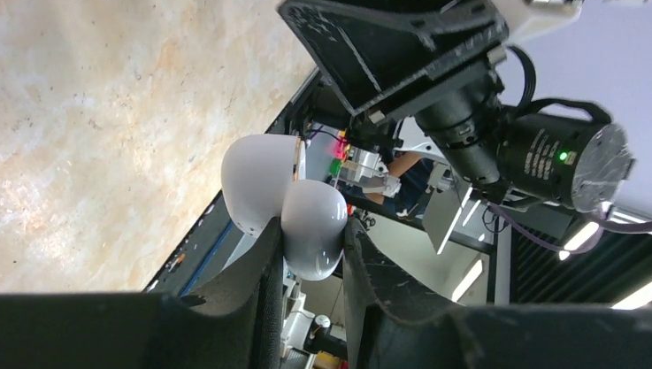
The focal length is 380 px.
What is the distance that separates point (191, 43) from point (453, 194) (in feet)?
3.536

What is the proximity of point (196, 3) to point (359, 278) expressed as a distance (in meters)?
0.228

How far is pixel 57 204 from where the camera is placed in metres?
0.195

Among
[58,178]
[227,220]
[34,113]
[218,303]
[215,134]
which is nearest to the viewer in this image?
[218,303]

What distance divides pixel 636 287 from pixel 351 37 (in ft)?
12.016

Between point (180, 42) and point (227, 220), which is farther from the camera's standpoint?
point (227, 220)

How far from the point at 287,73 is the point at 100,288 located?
31.8 cm

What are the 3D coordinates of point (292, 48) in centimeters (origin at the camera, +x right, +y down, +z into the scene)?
(-4.1, -16.3, 45.4)

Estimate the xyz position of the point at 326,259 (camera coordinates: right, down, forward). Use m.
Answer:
(0.000, 0.025, 0.130)

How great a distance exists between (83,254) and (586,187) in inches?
12.19

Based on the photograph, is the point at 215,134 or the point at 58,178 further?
the point at 215,134

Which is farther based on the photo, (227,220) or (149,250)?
(227,220)

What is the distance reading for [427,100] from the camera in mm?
242

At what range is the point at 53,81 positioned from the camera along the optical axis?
0.550 feet

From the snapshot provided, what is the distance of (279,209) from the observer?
13.3cm

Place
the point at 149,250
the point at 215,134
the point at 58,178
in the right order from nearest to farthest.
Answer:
the point at 58,178, the point at 149,250, the point at 215,134

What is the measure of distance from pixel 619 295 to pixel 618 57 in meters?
3.129

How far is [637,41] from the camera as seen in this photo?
26.87 inches

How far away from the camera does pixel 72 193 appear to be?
202 millimetres

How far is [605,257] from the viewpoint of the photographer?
10.828 feet

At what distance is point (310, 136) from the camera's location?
2.237ft

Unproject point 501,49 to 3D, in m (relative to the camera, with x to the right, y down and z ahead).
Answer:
(0.098, -0.075, 0.214)

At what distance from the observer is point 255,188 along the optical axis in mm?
133
